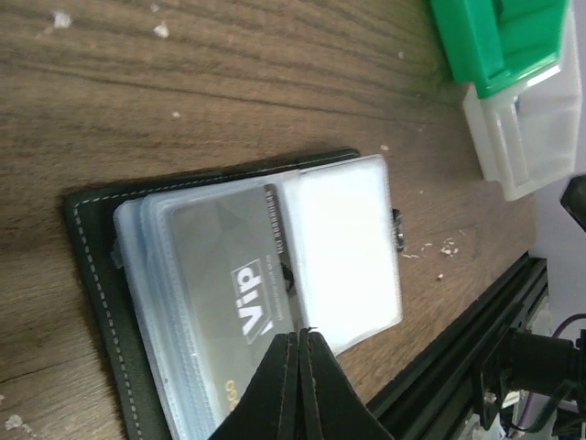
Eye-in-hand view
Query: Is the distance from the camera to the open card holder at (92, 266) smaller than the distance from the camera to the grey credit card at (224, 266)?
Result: Yes
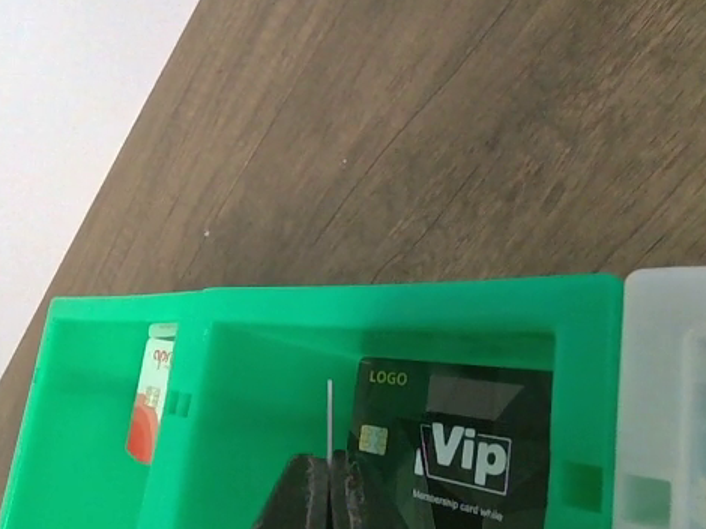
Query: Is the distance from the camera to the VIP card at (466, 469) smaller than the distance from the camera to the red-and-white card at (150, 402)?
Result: Yes
